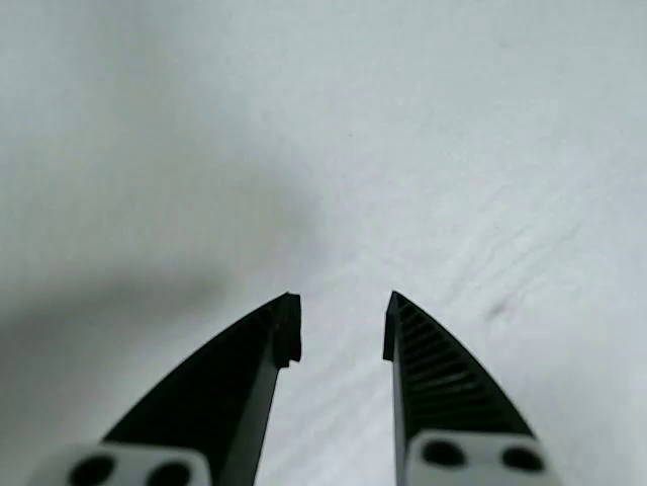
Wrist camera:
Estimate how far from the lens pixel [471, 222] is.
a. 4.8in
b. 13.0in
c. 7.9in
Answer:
c
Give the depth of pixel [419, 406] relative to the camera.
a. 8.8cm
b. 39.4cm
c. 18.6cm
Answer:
a
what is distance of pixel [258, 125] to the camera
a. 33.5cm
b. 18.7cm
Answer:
b
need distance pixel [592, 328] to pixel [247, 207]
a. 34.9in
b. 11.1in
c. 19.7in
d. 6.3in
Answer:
d
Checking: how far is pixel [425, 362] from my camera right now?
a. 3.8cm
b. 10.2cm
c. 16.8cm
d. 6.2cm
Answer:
b
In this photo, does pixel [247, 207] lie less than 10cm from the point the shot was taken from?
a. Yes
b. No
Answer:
b
